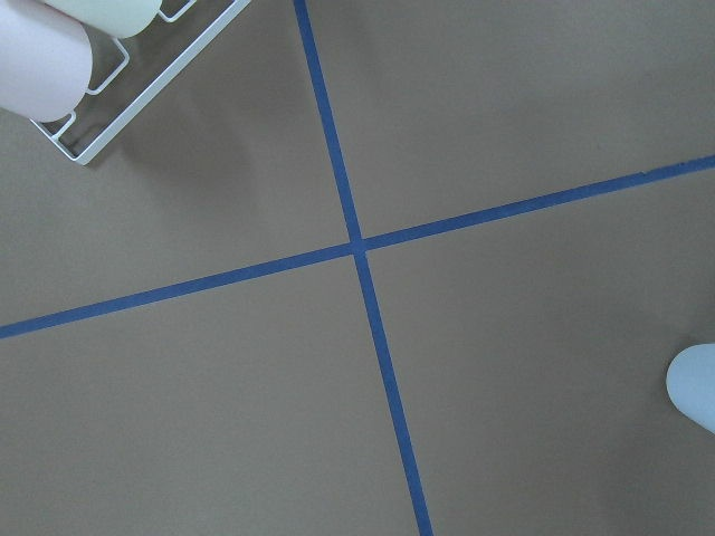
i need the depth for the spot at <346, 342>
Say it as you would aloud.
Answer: sixteen inches
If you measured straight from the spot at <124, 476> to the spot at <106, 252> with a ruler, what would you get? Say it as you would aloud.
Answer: seven inches
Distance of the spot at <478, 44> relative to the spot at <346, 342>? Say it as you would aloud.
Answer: ten inches
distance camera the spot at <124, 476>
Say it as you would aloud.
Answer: sixteen inches
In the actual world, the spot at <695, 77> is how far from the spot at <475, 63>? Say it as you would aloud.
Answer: seven inches
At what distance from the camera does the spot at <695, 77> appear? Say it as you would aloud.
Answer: sixteen inches
